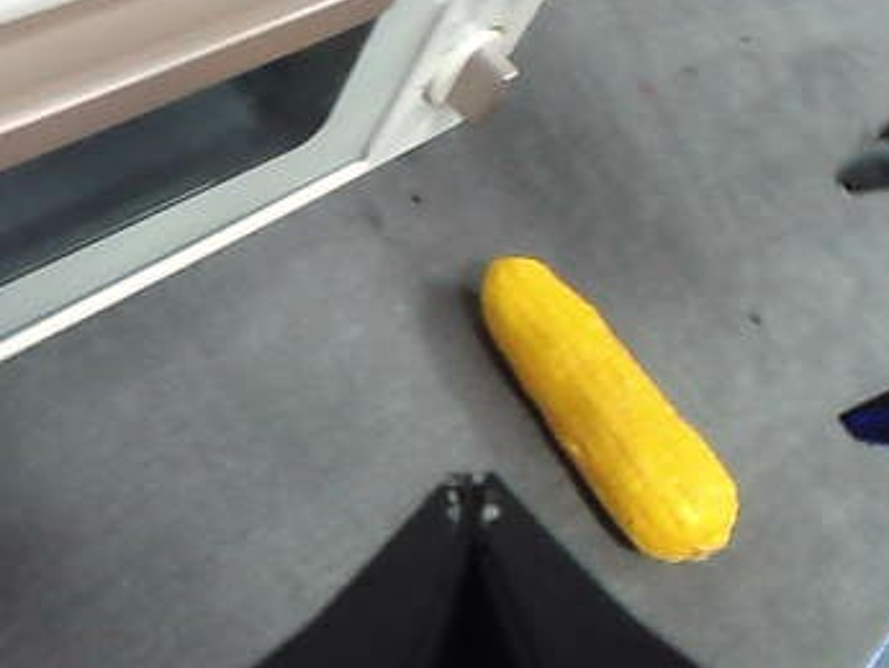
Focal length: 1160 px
wrist cam: the beige bar handle near [65, 75] above or below the jaws' center line, how far
Roughly is fine. On the wrist cam picture, the beige bar handle near [65, 75] is away from where the fingers aim, vertically, by 31 mm up.
Would moving the gripper 300 mm in its pointing direction leave it still before the beige bar handle near [65, 75]? nope
my fingertips and the corn near [607, 409]: how far apart? Roughly is fine. The corn near [607, 409] sits 308 mm from the gripper's fingertips.
If you want to line up with the beige bar handle near [65, 75], is it a left or a right move? In the photo, the beige bar handle near [65, 75] is found to the left of the gripper.
